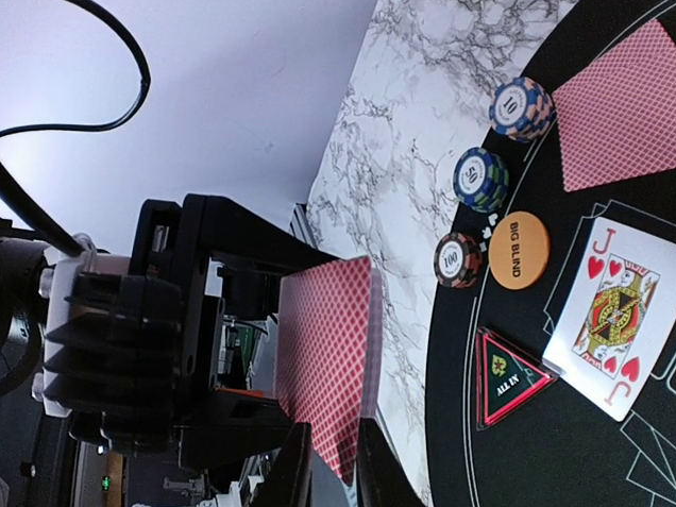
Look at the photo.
- What is the distance between the point at 555,272 and the point at 317,169, measured point to point? In centimeters, please.
- About 55.7 centimeters.
- Could you tell me how far apart the point at 119,93 and the point at 514,99 really are? In centimeters, please.
- Looks like 58.3 centimeters.
- What distance is the point at 317,169 from the camera at? In centimeters, please.
- 68.9 centimeters, roughly.
